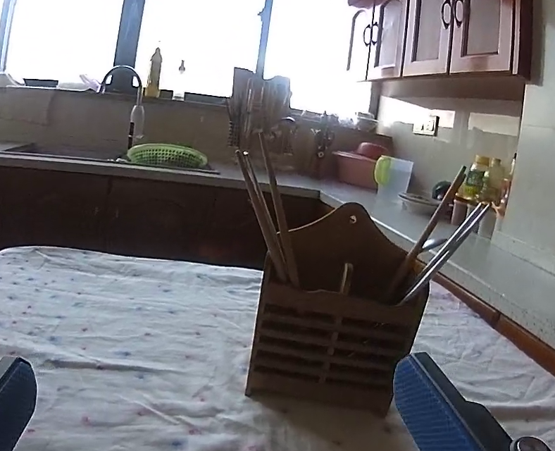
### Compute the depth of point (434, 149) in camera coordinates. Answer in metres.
1.82

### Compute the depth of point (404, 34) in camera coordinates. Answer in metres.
1.60

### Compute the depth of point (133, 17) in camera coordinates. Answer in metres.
2.11

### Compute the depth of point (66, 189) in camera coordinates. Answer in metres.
1.40

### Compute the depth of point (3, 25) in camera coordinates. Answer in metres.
1.87

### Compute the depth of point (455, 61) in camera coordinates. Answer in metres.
1.29

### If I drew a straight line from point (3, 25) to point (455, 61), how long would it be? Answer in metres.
2.22

